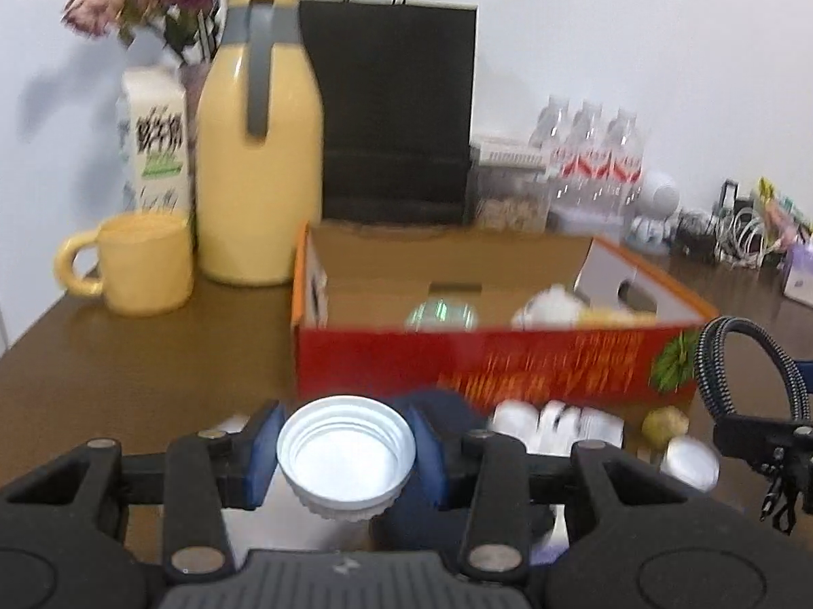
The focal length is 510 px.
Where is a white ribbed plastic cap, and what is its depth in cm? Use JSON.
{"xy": [345, 457], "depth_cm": 12.4}
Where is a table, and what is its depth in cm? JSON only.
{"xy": [92, 371], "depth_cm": 35.8}
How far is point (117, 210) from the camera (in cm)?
75.4
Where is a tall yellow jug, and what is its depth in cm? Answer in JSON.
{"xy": [260, 152], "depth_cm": 47.8}
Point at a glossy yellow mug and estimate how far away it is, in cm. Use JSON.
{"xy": [141, 263], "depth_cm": 43.7}
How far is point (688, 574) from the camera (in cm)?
4.7
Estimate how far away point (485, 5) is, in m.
0.654
